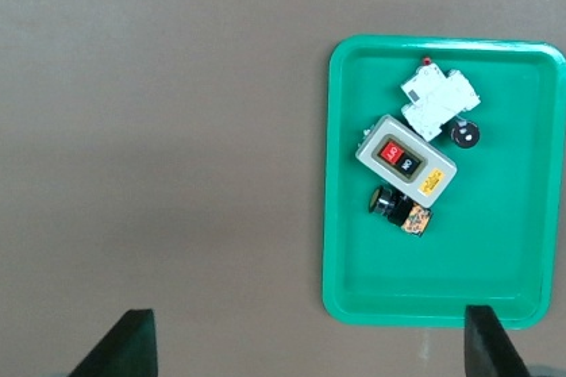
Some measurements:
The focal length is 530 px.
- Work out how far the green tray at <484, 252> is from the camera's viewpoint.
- approximately 62 cm
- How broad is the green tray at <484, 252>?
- approximately 26 cm
